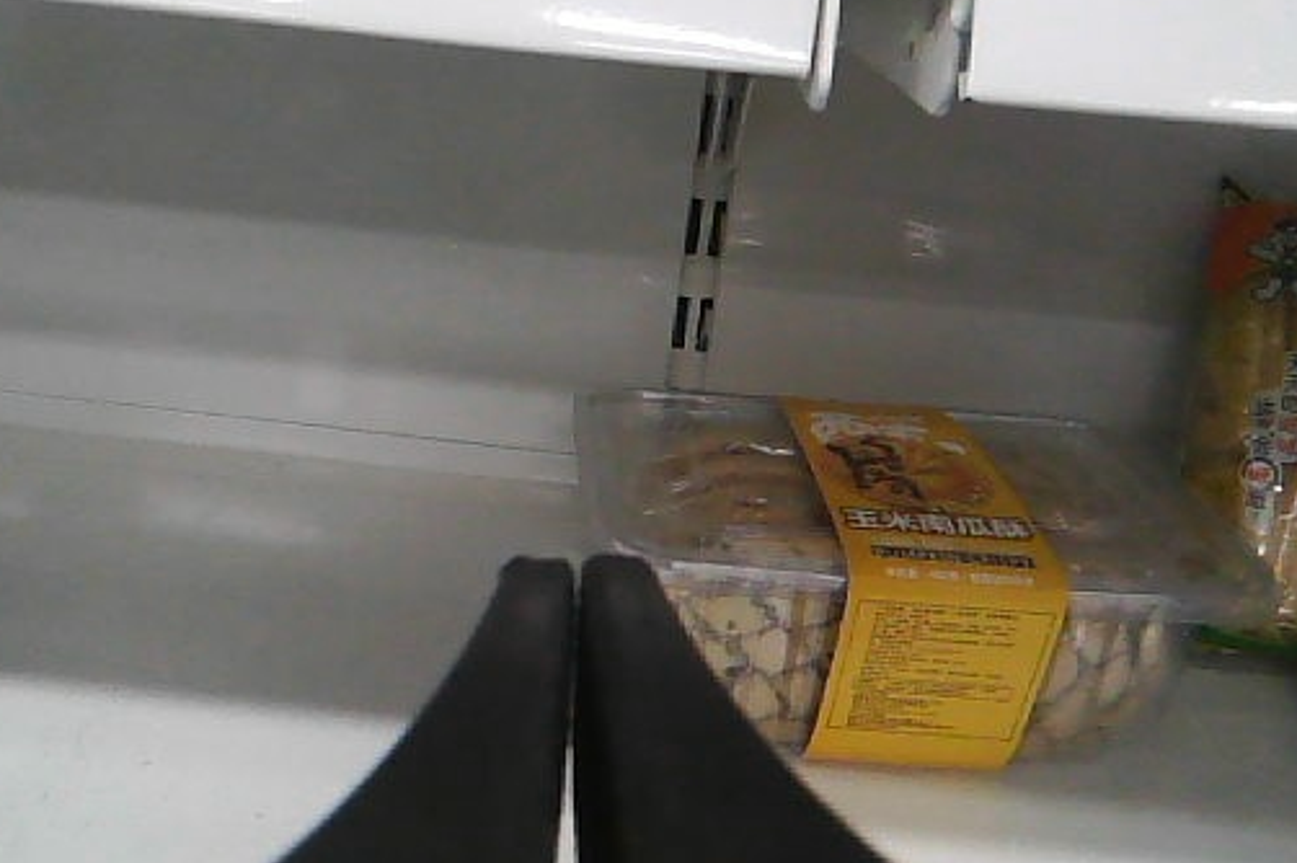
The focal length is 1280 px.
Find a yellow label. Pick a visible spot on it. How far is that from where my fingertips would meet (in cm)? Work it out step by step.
Where the fingertips would meet: at (575, 648), depth ~ 12.0 cm
Yellow label: at (957, 603), depth ~ 41.8 cm
Forward = object depth - fingertip depth = 41.8 - 12.0 = 29.8 cm
Right of the fingertips ~ 12.5 cm
Down from the fingertips ~ 5.9 cm
Straight-line distance = sqrt(forward**2 + right**2 + down**2) = sqrt(29.8**2 + 12.5**2 + 5.9**2) = 32.8 cm
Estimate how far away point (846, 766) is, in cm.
46.2
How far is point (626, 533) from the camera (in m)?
0.442
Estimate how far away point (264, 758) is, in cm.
44.7
